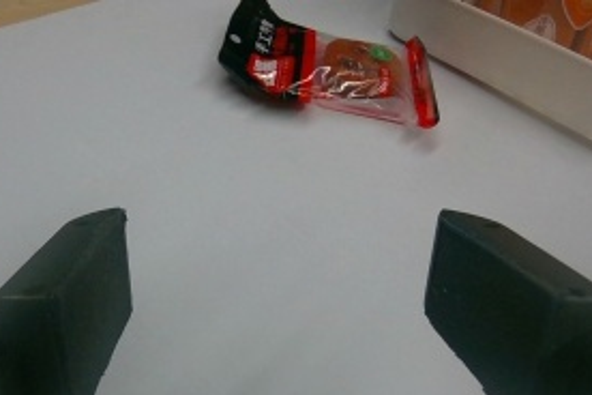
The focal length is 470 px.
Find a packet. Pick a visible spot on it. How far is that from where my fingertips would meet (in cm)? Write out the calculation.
Where the fingertips would meet: pixel (271, 237), depth ≈ 10.8 cm
Packet: pixel (305, 67), depth ≈ 32.2 cm
Ahead = object depth - fingertip depth = 32.2 - 10.8 = 21.4 cm
Right of the fingertips ≈ 3.3 cm
Down from the fingertips ≈ -12.7 cm
Distance = sqrt(ahead^2 + right^2 + down^2) = sqrt(21.4^2 + 3.3^2 + (-12.7)^2) = 25.1 cm
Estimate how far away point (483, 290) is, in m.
0.088
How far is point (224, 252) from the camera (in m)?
0.234
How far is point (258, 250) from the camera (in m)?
0.238
